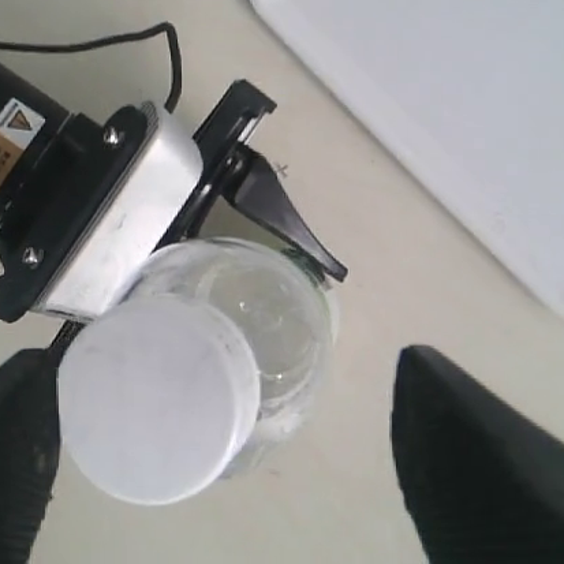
[request] Across the image, toward the white bottle cap seen at column 157, row 378, which way does the white tray seen at column 488, row 38 need to go? Left or right?
[reply] left
[request] Toward the white tray seen at column 488, row 38 in the image: is the white bottle cap seen at column 157, row 378 moved up or down?
[reply] up
[request] Is the white bottle cap seen at column 157, row 378 a place that the white tray seen at column 488, row 38 reaches by moving closer to the camera or farther from the camera?
[reply] closer
